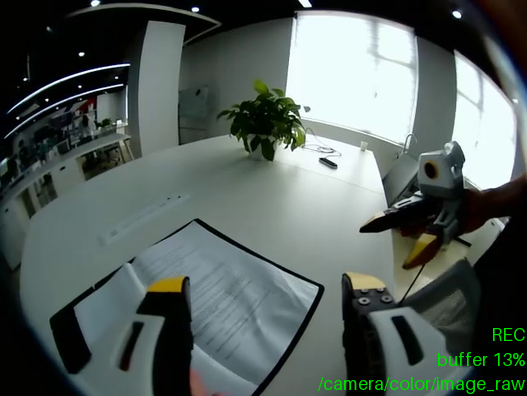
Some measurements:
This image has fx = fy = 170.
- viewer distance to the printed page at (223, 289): 0.24 m.
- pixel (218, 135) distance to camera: 2.90 m.
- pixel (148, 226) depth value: 0.35 m.
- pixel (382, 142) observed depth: 1.77 m.
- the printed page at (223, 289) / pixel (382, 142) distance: 2.34 m.
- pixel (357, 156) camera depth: 1.15 m.
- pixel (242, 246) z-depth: 0.34 m.
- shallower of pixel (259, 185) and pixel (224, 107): Pixel (259, 185).
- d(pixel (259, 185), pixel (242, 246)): 0.28 m.
